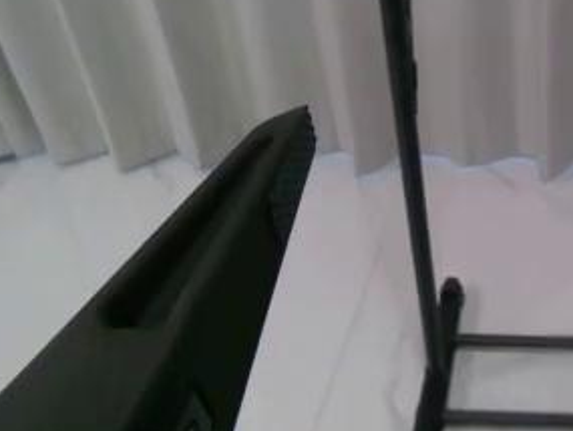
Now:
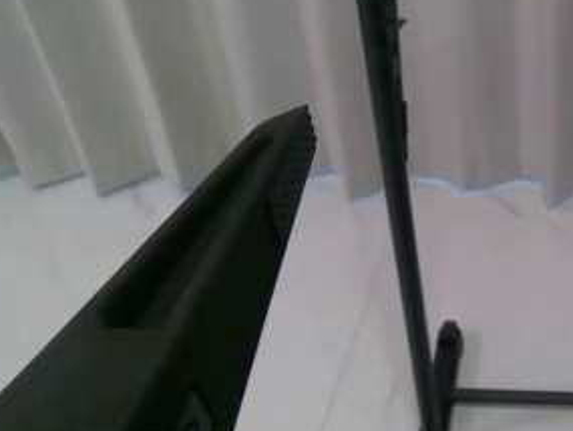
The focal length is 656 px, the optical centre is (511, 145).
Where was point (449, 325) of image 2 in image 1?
[451, 280]
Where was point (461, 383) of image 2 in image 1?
[463, 329]
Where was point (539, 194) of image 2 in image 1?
[535, 170]
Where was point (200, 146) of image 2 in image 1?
[216, 126]
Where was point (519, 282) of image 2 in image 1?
[516, 247]
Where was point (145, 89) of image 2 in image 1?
[166, 71]
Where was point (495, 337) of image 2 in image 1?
[494, 291]
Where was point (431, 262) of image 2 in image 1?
[434, 229]
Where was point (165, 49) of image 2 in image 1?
[186, 33]
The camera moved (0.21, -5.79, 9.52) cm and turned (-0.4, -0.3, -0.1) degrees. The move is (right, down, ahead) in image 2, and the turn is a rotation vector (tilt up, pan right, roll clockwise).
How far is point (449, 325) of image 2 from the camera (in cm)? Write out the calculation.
Same point in image 1: (451, 280)
Lens distortion: small
With the camera's turn undone = (451, 280) rotated by (0.4, 0.3, 0.1) degrees = (454, 275)
Parallax in y = 275 - 325 = -50 px
Pixels from centre = 275 - 145 = 130 px
Depth = (focal length * move down - pixels from centre * move ahead) / parallax = (656 * (-5.79) - 130 * 9.52) / (-50) = (-3798.24 - 1237.6) / (-50) = -5035.84 / (-50) = 100.7 cm
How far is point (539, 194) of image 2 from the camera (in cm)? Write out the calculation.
Same point in image 1: (535, 170)
Lens distortion: small
With the camera's turn undone = (535, 170) rotated by (0.4, 0.3, 0.1) degrees = (538, 165)
Parallax in y = 165 - 194 = -29 px
Pixels from centre = 165 - 145 = 20 px
Depth = (focal length * move down - pixels from centre * move ahead) / parallax = (656 * (-5.79) - 20 * 9.52) / (-29) = (-3798.24 - 190.4) / (-29) = -3988.64 / (-29) = 137.5 cm
